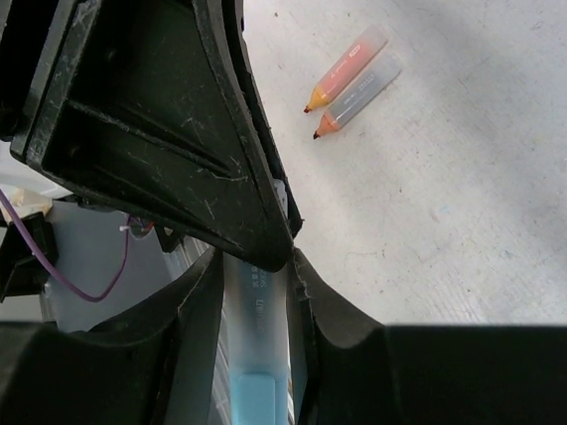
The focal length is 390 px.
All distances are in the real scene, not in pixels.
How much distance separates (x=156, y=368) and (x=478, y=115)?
313 millimetres

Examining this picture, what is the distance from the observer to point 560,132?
0.266 m

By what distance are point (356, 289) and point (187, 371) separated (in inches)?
11.66

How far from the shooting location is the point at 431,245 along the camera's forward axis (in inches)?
12.48

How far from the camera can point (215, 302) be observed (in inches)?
4.60

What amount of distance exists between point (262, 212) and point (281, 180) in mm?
18

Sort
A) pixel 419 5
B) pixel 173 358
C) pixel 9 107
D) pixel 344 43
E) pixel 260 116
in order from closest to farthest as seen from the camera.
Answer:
pixel 173 358, pixel 9 107, pixel 260 116, pixel 419 5, pixel 344 43

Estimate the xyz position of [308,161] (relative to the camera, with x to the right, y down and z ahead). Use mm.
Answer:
(26, -53, 407)

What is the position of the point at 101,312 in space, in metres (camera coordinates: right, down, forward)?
(-0.328, 0.180, 0.689)

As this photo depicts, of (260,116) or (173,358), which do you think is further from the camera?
(260,116)

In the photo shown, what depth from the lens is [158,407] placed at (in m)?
0.064

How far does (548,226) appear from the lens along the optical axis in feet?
0.874

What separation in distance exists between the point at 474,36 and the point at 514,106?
69mm

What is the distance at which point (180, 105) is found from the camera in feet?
0.369

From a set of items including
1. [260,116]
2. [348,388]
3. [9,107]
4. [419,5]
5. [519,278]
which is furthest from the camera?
[419,5]

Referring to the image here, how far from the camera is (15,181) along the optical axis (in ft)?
1.346

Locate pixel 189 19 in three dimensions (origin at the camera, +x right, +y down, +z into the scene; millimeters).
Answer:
(-26, -53, 105)

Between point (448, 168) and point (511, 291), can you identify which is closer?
point (511, 291)

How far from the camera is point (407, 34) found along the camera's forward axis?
34.5cm

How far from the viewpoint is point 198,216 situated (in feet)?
0.406

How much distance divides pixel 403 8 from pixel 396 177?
15.3 centimetres

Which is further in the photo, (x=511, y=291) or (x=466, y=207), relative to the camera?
(x=466, y=207)

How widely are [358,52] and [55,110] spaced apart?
1.039ft
